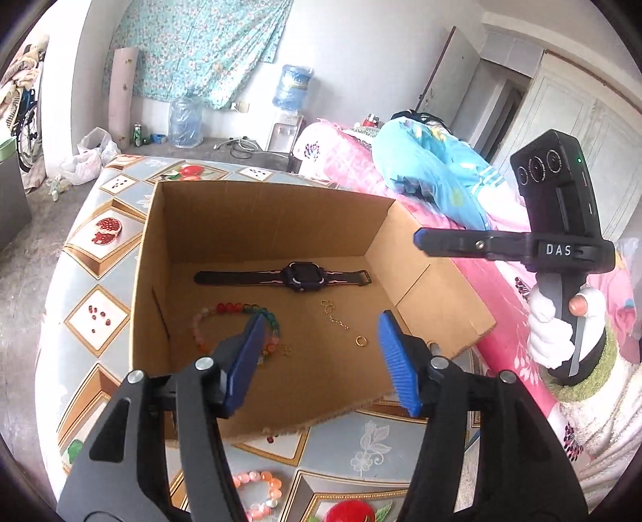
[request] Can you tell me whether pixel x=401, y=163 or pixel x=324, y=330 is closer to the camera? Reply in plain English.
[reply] In this photo, of pixel x=401, y=163 and pixel x=324, y=330, the one closer to the camera is pixel x=324, y=330.
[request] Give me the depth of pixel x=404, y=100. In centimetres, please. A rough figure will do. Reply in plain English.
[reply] From where the picture was taken, pixel x=404, y=100 is about 202 centimetres away.
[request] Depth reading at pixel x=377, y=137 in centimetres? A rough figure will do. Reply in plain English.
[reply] The distance between the lens and pixel x=377, y=137 is 57 centimetres.
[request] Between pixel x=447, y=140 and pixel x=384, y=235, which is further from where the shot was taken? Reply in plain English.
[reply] As for pixel x=384, y=235 and pixel x=447, y=140, the farther away is pixel x=447, y=140.
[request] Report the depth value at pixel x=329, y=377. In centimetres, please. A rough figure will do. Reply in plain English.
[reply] Relative to the camera, pixel x=329, y=377 sits at a depth of 23 centimetres.
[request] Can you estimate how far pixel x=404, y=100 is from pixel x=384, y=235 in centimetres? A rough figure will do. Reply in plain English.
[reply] The 3D distance between pixel x=384, y=235 and pixel x=404, y=100 comes to 237 centimetres.
